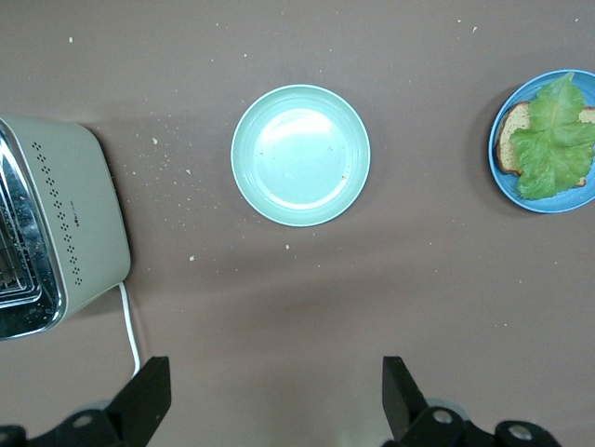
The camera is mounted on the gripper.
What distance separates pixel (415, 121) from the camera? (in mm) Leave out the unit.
524
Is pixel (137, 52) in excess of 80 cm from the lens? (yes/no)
no
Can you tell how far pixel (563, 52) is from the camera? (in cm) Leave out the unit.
50.7
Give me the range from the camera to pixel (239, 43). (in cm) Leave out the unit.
50.6
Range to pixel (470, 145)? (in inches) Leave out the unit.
20.9
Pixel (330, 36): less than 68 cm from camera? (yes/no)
yes
